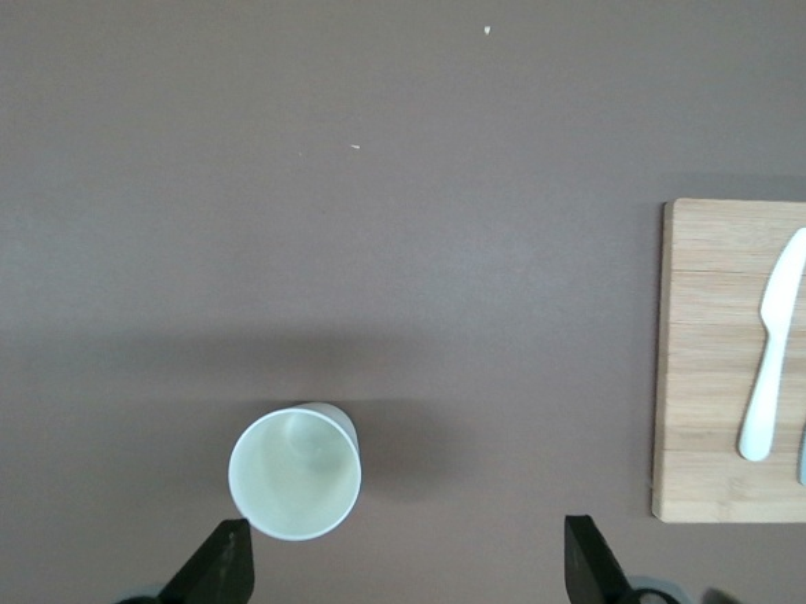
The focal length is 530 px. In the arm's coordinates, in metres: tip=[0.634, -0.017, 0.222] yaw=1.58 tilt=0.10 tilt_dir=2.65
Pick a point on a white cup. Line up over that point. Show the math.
White cup: at (294, 463)
Where the gripper would land: (411, 404)
Gap right in the image ≈ -0.083 m
Gap up in the image ≈ -0.039 m
Image right, in the arm's axes = (cos(yaw), sin(yaw)) = (cos(1.58), sin(1.58)) = (-0.009, 1.000)
Image up, in the arm's axes = (-sin(yaw), cos(yaw)) = (-1.000, -0.009)
Move = gap right · image right + gap up · image up = -0.083 · (-0.009, 1.000) + (-0.039) · (-1.000, -0.009) = (0.040, -0.083) m
Target = tip + move = (0.634, -0.017) + (0.040, -0.083) = (0.674, -0.100) m
Distance to move = √(0.040² + (-0.083)²) = 0.092 m
Lined up to begin with (within 0.02 m)? 0.092 ≥ 0.02, so no
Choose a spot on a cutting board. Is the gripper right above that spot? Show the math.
Cutting board: at (721, 246)
Where the gripper would land: (411, 404)
Gap right in the image ≈ 0.224 m
Gap up in the image ≈ 0.112 m
Image right, in the arm's axes = (cos(yaw), sin(yaw)) = (cos(1.58), sin(1.58)) = (-0.009, 1.000)
Image up, in the arm's axes = (-sin(yaw), cos(yaw)) = (-1.000, -0.009)
Move = gap right · image right + gap up · image up = 0.224 · (-0.009, 1.000) + 0.112 · (-1.000, -0.009) = (-0.114, 0.223) m
Target = tip + move = (0.634, -0.017) + (-0.114, 0.223) = (0.520, 0.206) m
Distance to move = √((-0.114)² + 0.223²) = 0.250 m
Lined up (within 0.02 m)? 0.250 ≥ 0.02, so no
